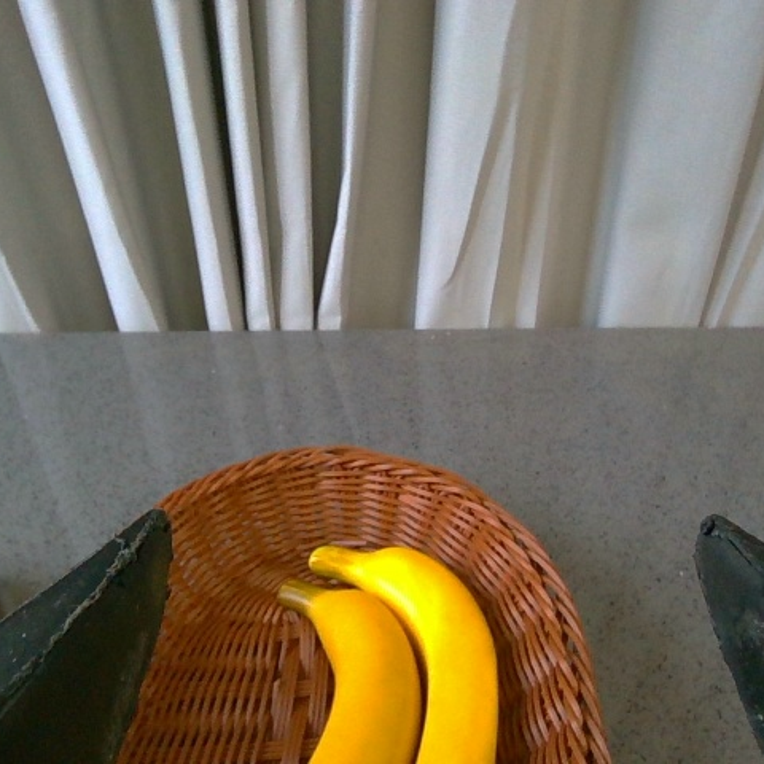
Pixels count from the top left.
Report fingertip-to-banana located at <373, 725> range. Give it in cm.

18.9 centimetres

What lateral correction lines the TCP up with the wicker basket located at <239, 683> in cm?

left 8.0 centimetres

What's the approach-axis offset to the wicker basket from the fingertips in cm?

12.4 centimetres

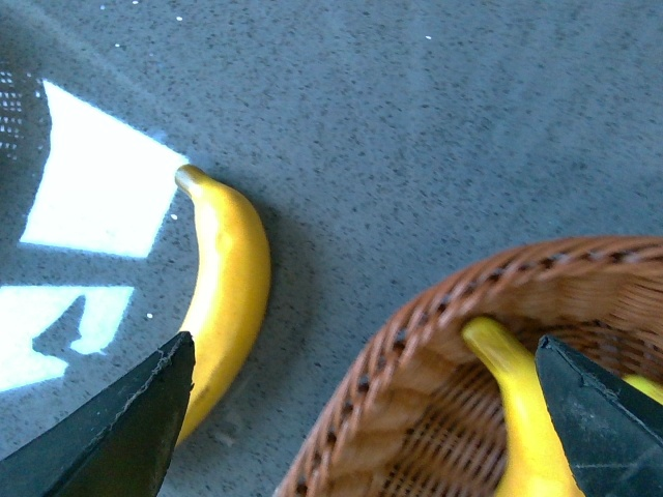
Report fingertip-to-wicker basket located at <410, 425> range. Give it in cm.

14.2 centimetres

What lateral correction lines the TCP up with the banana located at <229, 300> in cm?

left 6.4 centimetres

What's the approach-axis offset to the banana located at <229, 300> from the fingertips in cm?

10.5 centimetres

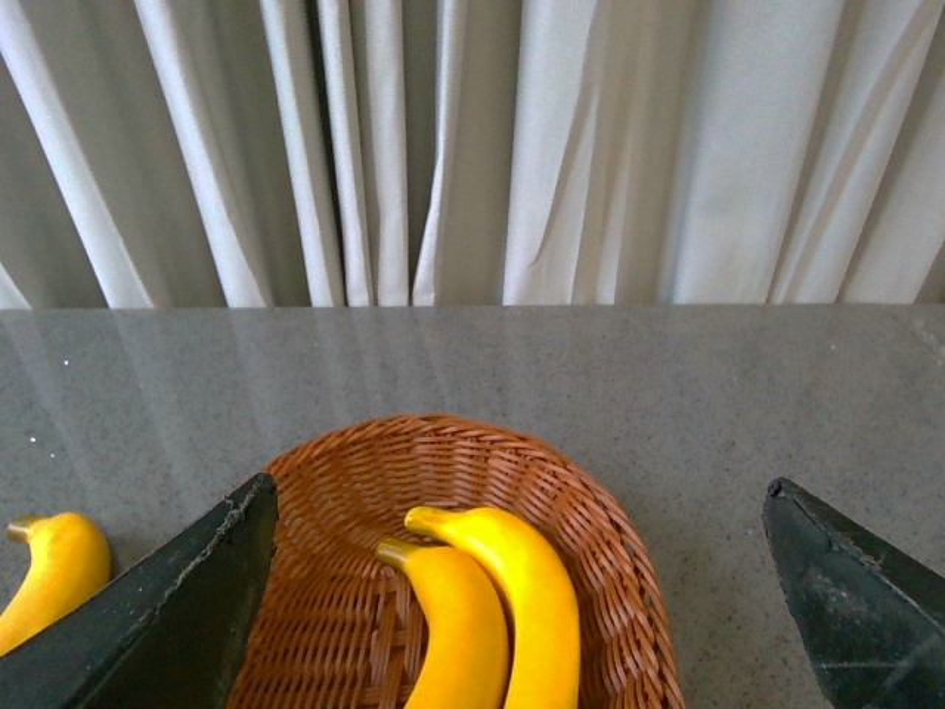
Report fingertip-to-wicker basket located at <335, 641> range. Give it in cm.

26.1 centimetres

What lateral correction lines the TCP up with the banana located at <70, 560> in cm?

left 23.9 centimetres

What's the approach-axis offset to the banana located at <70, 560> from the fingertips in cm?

15.4 centimetres

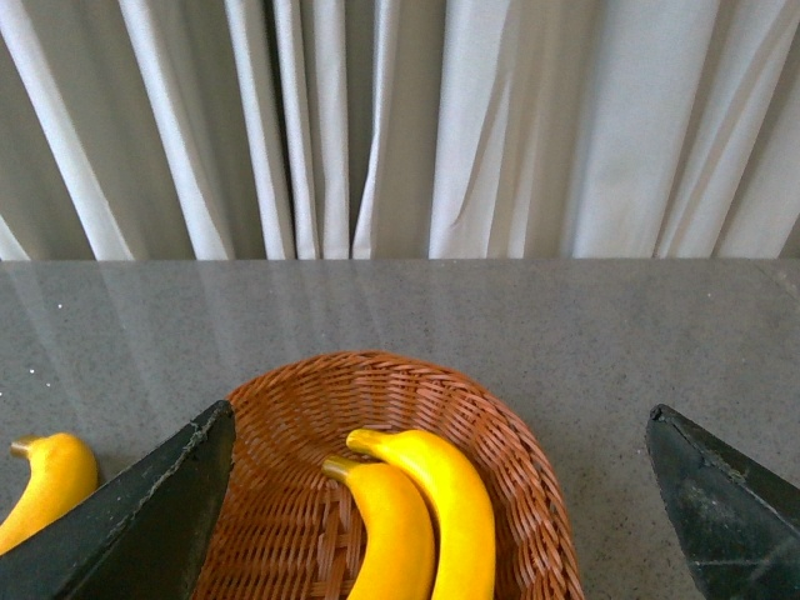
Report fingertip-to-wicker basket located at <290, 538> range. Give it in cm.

26.2 centimetres

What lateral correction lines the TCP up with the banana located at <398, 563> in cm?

left 0.9 centimetres

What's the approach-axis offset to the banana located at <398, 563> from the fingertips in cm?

7.9 centimetres

